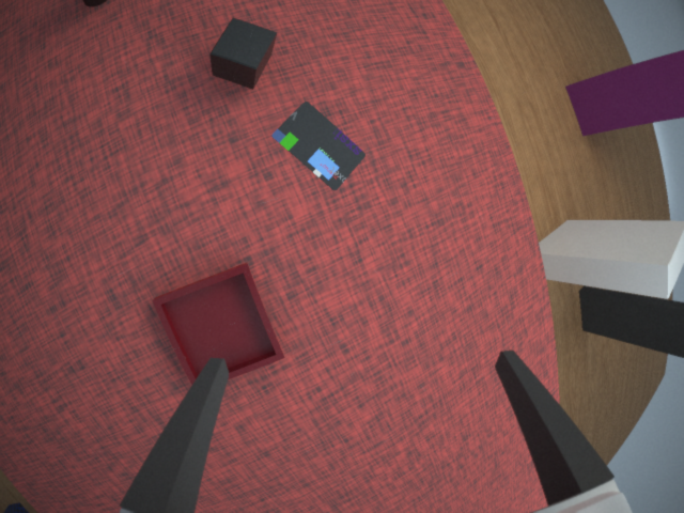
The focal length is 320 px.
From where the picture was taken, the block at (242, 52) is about 237 mm away.
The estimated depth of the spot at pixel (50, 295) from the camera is 234 mm.
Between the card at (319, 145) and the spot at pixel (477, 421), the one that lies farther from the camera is the spot at pixel (477, 421).
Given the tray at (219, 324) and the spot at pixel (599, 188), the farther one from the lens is the spot at pixel (599, 188).
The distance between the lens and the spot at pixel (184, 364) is 270 mm.
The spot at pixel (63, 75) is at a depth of 216 mm.
